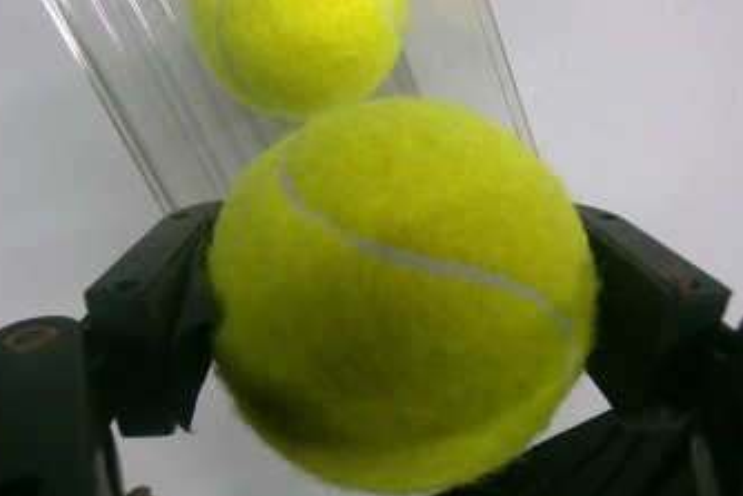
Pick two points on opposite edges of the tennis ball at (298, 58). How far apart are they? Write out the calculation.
Real span ≈ 5.6 cm
Endpoints: (205, 58), (394, 58)
Apparent span = 394 − 205 = 189 px
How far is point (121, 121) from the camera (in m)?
0.182
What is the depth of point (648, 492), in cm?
32.5
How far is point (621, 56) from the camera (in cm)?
21.3
